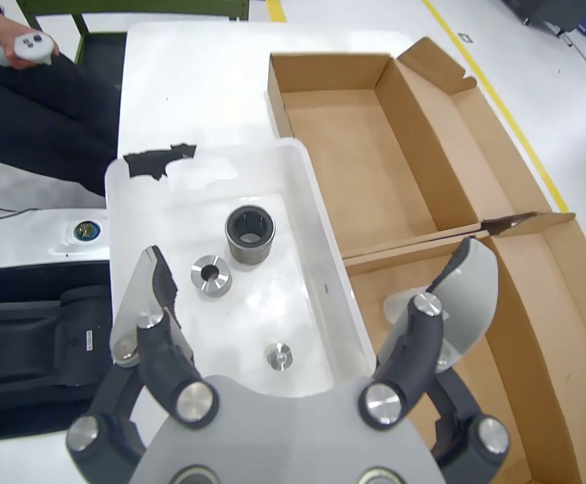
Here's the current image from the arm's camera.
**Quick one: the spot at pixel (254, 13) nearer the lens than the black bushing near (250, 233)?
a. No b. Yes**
a

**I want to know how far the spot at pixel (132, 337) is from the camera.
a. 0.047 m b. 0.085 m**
b

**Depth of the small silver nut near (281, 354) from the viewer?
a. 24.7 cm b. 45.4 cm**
a

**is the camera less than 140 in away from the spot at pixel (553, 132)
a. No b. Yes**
b

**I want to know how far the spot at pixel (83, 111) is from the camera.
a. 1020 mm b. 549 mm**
b

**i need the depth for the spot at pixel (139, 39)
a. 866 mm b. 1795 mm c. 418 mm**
c

